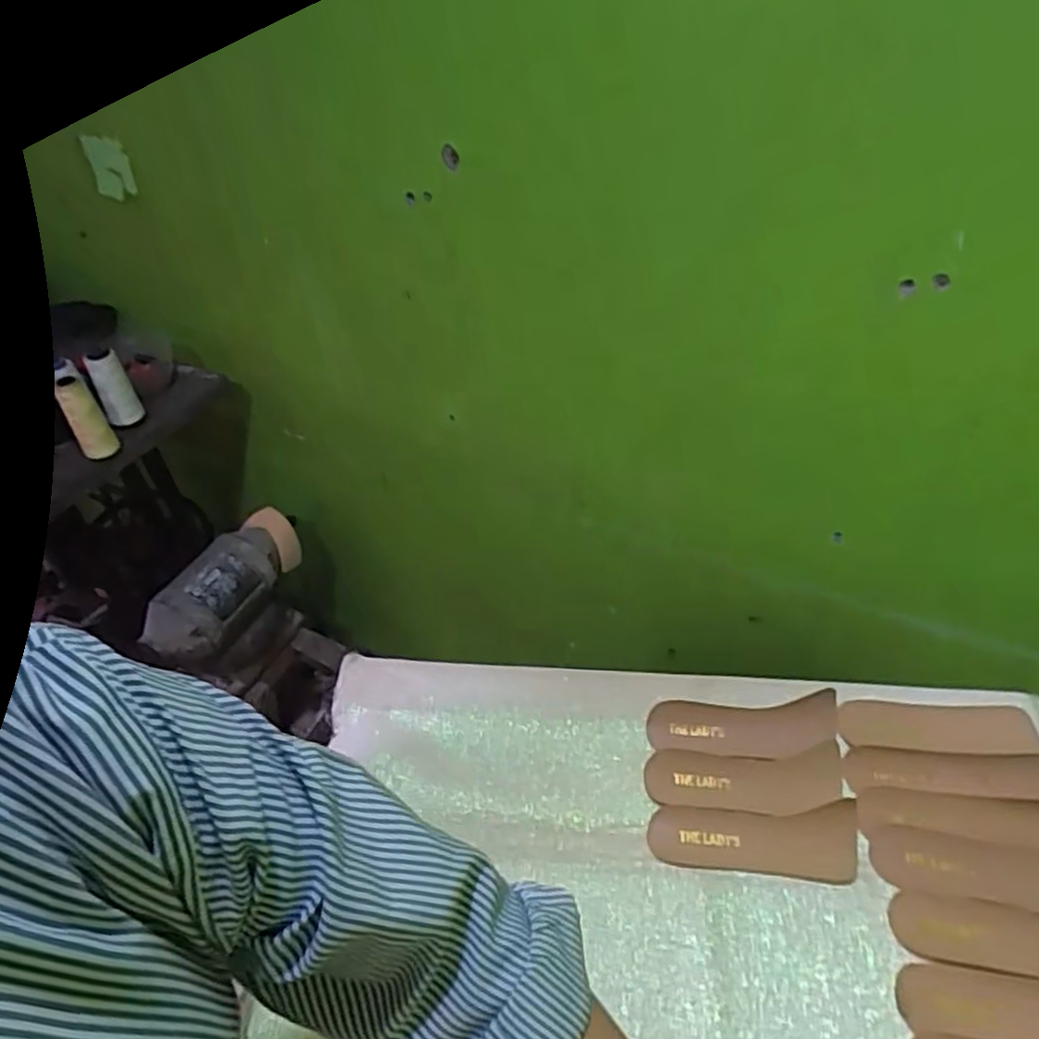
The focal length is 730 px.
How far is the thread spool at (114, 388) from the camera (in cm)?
102.8
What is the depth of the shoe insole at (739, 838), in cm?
55.5
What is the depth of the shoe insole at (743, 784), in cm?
58.7
